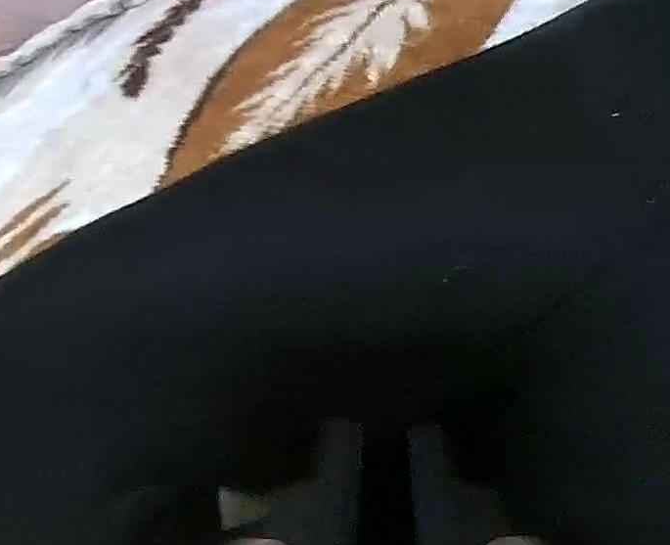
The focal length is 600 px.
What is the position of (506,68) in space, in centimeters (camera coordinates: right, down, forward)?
(4.9, -5.9, 16.3)

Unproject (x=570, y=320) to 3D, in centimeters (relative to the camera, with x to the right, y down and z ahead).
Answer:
(5.1, 1.0, 12.5)

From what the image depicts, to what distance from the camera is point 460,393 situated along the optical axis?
12.8cm

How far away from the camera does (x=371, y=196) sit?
159 mm

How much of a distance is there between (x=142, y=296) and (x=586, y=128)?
13.0cm

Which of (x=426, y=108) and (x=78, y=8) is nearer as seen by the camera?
(x=426, y=108)

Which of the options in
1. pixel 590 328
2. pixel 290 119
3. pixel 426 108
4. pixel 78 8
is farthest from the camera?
pixel 78 8

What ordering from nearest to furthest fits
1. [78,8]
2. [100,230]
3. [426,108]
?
[426,108] → [100,230] → [78,8]

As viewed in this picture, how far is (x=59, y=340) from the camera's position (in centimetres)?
16.7

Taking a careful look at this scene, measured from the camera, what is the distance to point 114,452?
0.142 meters

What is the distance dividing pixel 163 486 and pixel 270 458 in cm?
2.8

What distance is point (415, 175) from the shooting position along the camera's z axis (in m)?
0.157

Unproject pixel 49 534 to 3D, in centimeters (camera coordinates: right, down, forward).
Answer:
(-7.6, 6.8, 13.5)

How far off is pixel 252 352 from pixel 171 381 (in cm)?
2.3

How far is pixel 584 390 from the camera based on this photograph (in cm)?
11.6

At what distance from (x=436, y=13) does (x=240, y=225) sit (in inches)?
5.01

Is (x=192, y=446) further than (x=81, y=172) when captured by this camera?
No

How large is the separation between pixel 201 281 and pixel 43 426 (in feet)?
0.202

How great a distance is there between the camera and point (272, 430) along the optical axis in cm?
13.6

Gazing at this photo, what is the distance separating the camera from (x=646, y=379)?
4.34 inches

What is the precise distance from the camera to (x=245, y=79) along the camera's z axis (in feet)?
0.795

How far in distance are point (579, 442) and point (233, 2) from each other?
0.891 ft
